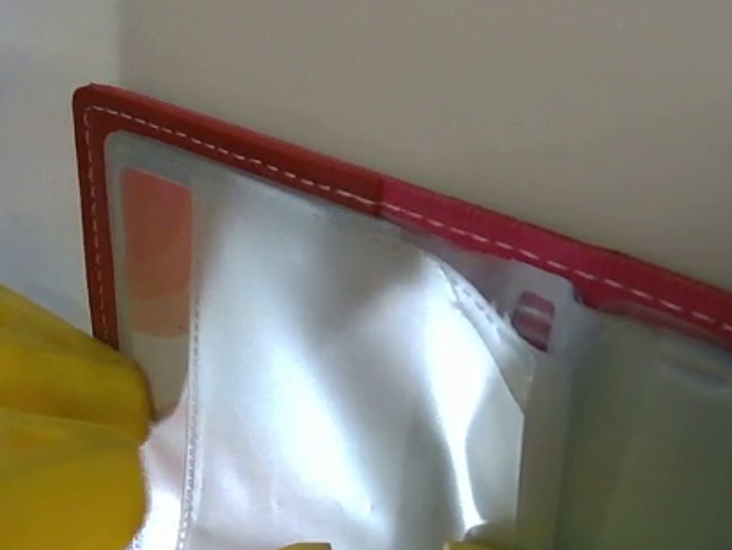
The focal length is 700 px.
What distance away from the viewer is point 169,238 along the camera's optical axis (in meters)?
0.107

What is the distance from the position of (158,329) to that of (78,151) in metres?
0.033

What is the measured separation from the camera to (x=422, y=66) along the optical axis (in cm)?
7.7

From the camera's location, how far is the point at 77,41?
4.56 inches

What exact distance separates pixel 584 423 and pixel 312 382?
0.128 feet

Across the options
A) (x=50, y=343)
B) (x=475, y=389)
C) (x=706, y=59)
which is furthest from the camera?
(x=50, y=343)

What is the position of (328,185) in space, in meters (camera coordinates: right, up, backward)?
(-0.005, 0.011, -0.088)

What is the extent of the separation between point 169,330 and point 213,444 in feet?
0.066

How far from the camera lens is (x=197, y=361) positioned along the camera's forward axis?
11.1 cm

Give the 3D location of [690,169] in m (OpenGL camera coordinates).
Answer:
(0.029, 0.009, -0.062)

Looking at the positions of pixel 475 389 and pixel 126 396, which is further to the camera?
pixel 126 396

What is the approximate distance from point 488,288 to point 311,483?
44 millimetres

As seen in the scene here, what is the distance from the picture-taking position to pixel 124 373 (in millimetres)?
117

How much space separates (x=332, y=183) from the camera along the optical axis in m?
0.087

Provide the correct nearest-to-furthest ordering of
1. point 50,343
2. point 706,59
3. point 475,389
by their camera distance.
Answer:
point 706,59, point 475,389, point 50,343

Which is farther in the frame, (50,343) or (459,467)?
(50,343)

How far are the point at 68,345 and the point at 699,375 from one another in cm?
9.8

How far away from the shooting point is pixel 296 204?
0.295ft

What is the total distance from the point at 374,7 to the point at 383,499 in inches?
2.42

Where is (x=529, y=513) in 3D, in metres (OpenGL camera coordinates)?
(0.019, -0.028, -0.079)

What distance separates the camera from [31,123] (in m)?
0.133

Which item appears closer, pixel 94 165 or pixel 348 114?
pixel 348 114

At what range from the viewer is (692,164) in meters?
0.062
